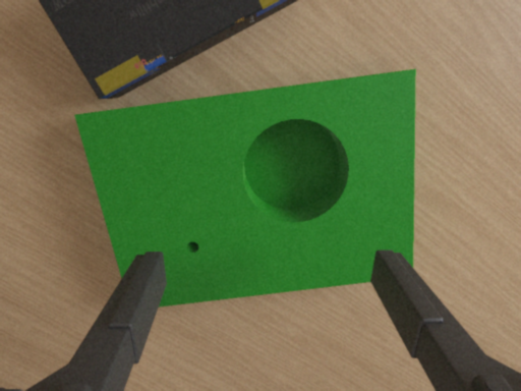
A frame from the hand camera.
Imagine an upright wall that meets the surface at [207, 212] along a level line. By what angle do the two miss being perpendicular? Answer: about 0°
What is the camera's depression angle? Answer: about 73°
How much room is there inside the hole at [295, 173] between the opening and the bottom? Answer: about 1.8cm
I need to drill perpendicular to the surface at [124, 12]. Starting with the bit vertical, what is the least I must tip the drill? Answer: about 0°
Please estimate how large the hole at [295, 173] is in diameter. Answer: about 5.0cm
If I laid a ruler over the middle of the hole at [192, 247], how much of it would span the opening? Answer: about 0.6cm
